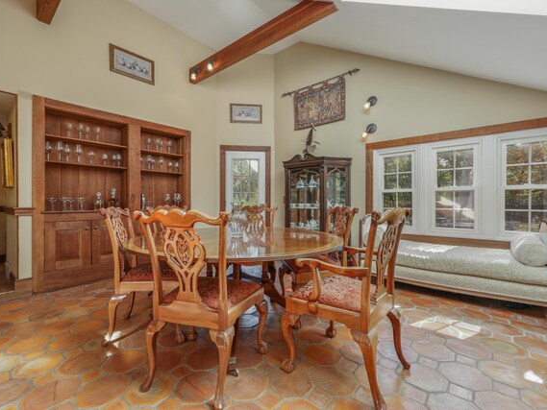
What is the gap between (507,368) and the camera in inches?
67.3

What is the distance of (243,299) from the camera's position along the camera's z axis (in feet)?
5.05

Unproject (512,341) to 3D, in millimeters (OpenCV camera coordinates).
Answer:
(1759, 1008, 2031)

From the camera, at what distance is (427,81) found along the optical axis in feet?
11.9

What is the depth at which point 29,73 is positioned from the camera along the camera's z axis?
2.81 meters

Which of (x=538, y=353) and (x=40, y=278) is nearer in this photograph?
(x=538, y=353)

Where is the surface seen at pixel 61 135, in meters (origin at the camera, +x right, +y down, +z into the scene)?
(-2.67, -0.87, 3.20)

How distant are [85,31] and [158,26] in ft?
3.79

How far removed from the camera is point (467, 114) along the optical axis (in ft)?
11.1

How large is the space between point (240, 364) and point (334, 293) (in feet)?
2.52

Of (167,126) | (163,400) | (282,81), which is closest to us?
(163,400)

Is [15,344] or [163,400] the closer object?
[163,400]

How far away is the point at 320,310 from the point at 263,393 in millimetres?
540

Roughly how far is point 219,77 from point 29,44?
112 inches

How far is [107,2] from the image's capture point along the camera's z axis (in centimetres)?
345

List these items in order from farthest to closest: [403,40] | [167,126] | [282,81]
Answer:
[282,81] → [167,126] → [403,40]

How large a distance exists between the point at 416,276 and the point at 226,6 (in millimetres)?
4445

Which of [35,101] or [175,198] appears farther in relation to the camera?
[175,198]

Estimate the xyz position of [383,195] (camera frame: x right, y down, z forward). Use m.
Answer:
(1.65, -0.15, 4.10)

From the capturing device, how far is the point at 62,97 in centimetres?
307

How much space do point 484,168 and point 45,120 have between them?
544 centimetres

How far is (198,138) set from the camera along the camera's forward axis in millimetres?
4674

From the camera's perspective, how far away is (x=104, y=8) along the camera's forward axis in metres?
3.42
